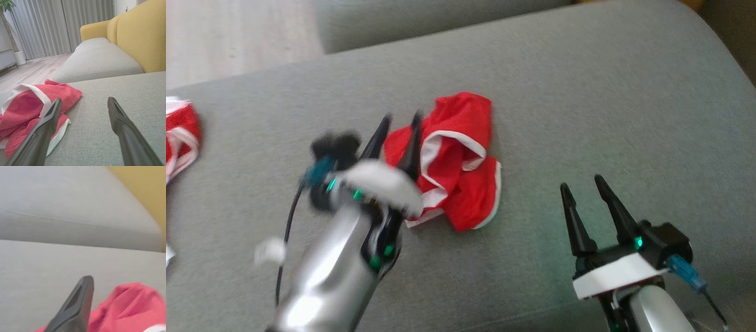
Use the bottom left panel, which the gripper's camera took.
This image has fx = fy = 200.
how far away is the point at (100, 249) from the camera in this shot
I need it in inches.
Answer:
15.8 inches
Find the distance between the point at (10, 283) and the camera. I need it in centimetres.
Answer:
27.3 centimetres
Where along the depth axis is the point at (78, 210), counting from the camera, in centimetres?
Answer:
60.1 centimetres
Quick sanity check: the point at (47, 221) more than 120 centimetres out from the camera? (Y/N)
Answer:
N
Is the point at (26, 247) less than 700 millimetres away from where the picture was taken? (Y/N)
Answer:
Y
